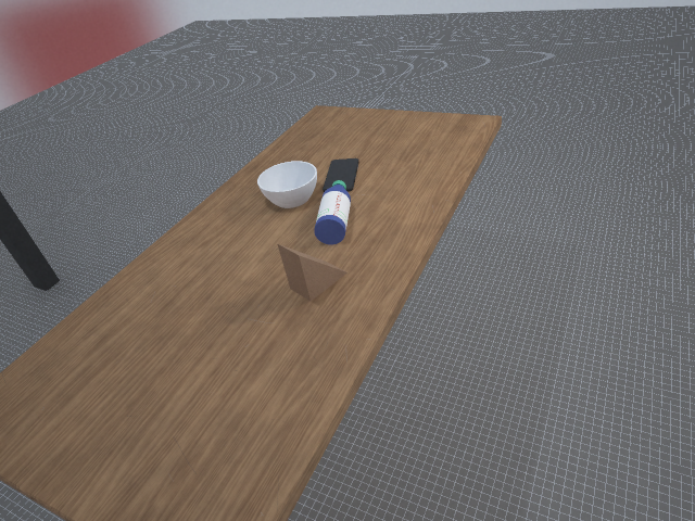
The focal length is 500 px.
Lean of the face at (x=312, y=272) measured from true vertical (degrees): 0
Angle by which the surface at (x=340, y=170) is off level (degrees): 0
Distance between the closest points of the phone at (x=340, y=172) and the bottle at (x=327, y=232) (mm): 25
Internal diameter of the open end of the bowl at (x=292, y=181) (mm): 124
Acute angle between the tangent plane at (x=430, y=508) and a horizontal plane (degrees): 0
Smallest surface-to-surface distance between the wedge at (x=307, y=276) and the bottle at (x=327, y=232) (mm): 51
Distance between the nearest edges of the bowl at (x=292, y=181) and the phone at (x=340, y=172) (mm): 21
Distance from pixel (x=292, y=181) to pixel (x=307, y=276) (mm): 392
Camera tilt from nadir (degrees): 52
